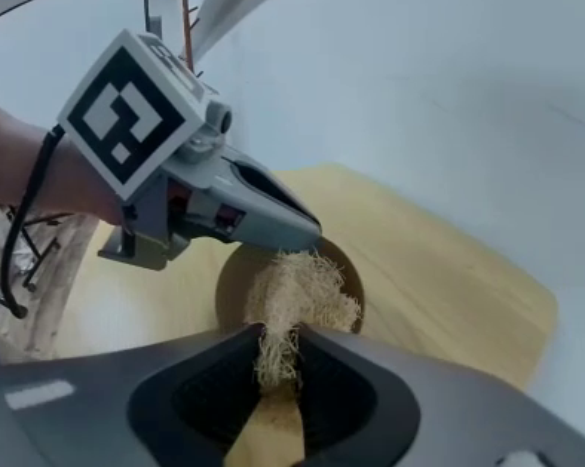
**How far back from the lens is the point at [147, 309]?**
In camera coordinates, the point at [147, 309] has a depth of 0.22 meters.

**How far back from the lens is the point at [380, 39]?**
In camera coordinates, the point at [380, 39] has a depth of 0.34 meters.

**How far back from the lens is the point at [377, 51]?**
In camera coordinates, the point at [377, 51] has a depth of 0.36 meters.

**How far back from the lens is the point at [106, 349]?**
In camera coordinates, the point at [106, 349] has a depth of 0.17 meters.

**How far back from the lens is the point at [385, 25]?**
In camera coordinates, the point at [385, 25] has a depth of 0.31 meters.

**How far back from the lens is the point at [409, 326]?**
In camera coordinates, the point at [409, 326] has a depth of 0.22 meters.

